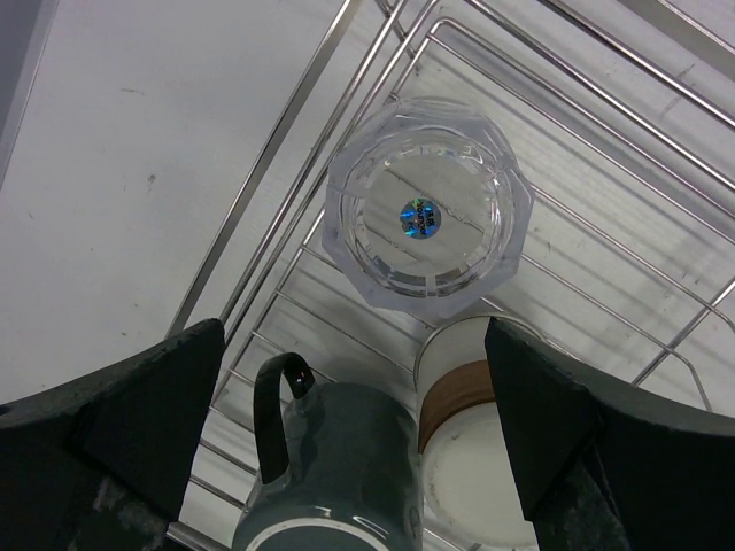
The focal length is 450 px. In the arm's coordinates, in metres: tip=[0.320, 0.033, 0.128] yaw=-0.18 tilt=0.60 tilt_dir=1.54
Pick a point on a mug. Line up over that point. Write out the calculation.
Mug: pixel (338, 487)
Spot straight below the gripper: (378, 269)
Gap right in the picture: about -0.008 m
Gap up in the picture: about -0.071 m
Picture right, in the arm's axes = (cos(yaw), sin(yaw)) = (cos(-0.18), sin(-0.18)) = (0.984, -0.179)
Picture up, in the arm's axes = (-sin(yaw), cos(yaw)) = (0.179, 0.984)
Move = gap right * picture right + gap up * picture up = -0.008 * (0.984, -0.179) + (-0.071) * (0.179, 0.984) = (-0.021, -0.068) m
Target = tip + move = (0.320, 0.033) + (-0.021, -0.068) = (0.299, -0.035) m
Length of the move = sqrt((-0.021)^2 + (-0.068)^2) = 0.071 m
Already lined up (within 0.02 m)? 0.071 >= 0.02, so no
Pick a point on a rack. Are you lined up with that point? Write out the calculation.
Rack: pixel (626, 266)
Spot straight below the gripper: (378, 269)
Gap right in the picture: about 0.141 m
Gap up in the picture: about 0.006 m
Picture right, in the arm's axes = (cos(yaw), sin(yaw)) = (cos(-0.18), sin(-0.18)) = (0.984, -0.179)
Picture up, in the arm's axes = (-sin(yaw), cos(yaw)) = (0.179, 0.984)
Move = gap right * picture right + gap up * picture up = 0.141 * (0.984, -0.179) + 0.006 * (0.179, 0.984) = (0.140, -0.019) m
Target = tip + move = (0.320, 0.033) + (0.140, -0.019) = (0.460, 0.014) m
Length of the move = sqrt(0.140^2 + (-0.019)^2) = 0.141 m
Lined up (within 0.02 m)? 0.141 >= 0.02, so no
